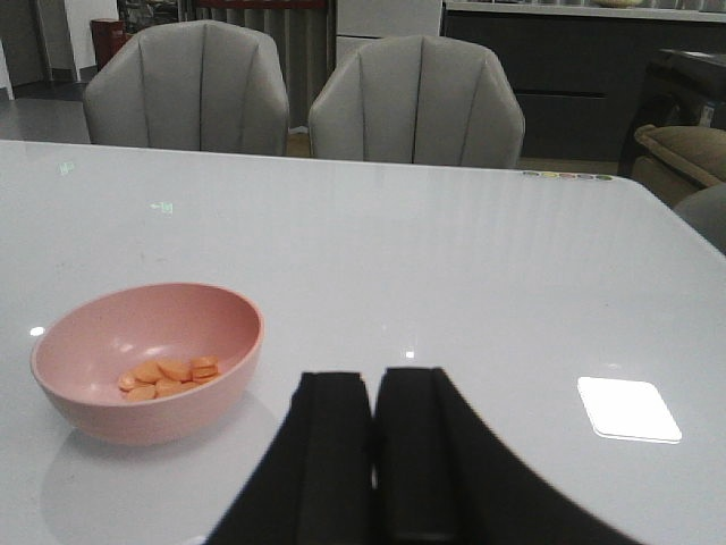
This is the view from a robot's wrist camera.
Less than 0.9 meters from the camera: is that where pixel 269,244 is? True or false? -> True.
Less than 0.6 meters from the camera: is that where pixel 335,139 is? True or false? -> False.
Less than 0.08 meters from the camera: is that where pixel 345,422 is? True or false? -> False.
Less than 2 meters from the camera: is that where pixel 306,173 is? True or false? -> True.
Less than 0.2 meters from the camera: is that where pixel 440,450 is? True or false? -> True.
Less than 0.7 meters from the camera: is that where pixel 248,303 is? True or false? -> True.
